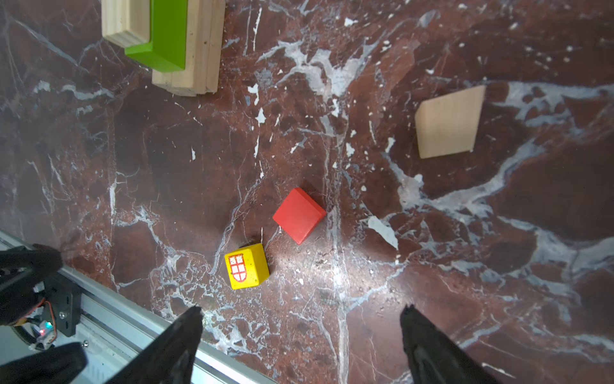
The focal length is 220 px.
Q1. In the camera image, which one lacks the other on its right side: the red cube at x=299, y=214 or the lime-green bar?
A1. the red cube

Q2. Which piece, right or left, would the tan wedge-like block at x=448, y=121 land in if the picture were sliced top to bottom at a point between the tan wedge-like block at x=448, y=121 and the lime-green bar?
A2. right

Q3. Drag the tan wedge-like block at x=448, y=121 horizontally toward the nearest side edge of the frame. Which of its sides is at the front, right or left?
A3. right

Q4. Moving your eyes downward from the top of the picture, which do you hit first: the tan wedge-like block at x=448, y=121 or the lime-green bar?
A4. the lime-green bar

Q5. If paint floods the photo upward from the bottom, does the red cube at x=299, y=214 stay clear of it longer than the lime-green bar?
A5. no

